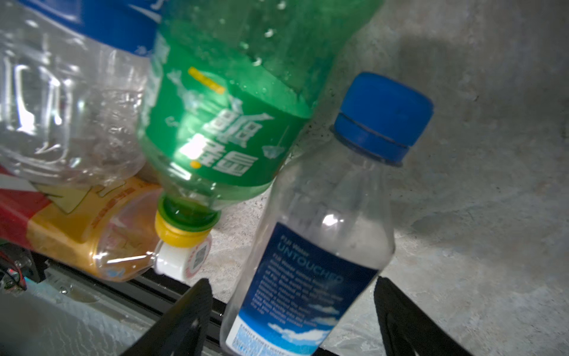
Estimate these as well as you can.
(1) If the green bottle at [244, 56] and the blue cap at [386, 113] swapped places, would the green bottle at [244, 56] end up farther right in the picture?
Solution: yes
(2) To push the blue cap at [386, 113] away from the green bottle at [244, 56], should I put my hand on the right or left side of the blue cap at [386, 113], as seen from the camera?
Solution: left
